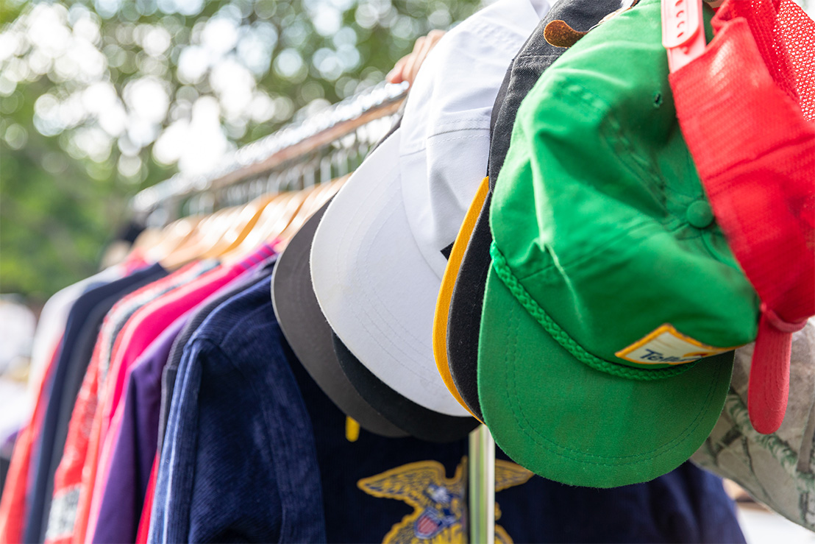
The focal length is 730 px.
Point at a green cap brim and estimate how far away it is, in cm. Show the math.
Location: (588, 405)
Edges: (480, 368), (702, 441)
Span in pixels = √((702 − 480)² + (441 − 368)²) = 234 px
Physical span ≈ 16.3 cm
Distance from the camera = focal length × physical span ÷ span in pixels = 730 × 16.3 ÷ 234 = 50.9 cm
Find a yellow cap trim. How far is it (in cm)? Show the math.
Location: (450, 285)
Edges: (447, 388), (484, 178)
Span in pixels = √((484 − 447)² + (388 − 178)²) = 213 px
Physical span ≈ 15.7 cm
Distance from the camera = focal length × physical span ÷ span in pixels = 730 × 15.7 ÷ 213 = 53.8 cm
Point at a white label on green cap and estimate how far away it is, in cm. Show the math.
Location: (668, 348)
Edges: (614, 353), (732, 347)
Span in pixels = √((732 − 614)² + (353 − 347)²) = 118 px
Physical span ≈ 7.4 cm
Distance from the camera = focal length × physical span ÷ span in pixels = 730 × 7.4 ÷ 118 = 45.8 cm
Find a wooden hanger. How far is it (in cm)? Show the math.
Location: (240, 227)
Edges: (210, 258), (276, 194)
Span in pixels = √((276 − 210)² + (258 − 194)²) = 92 px
Physical span ≈ 14.9 cm
Distance from the camera = focal length × physical span ÷ span in pixels = 730 × 14.9 ÷ 92 = 118.2 cm
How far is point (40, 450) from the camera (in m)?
1.04
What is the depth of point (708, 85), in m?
0.44
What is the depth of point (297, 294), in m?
0.71
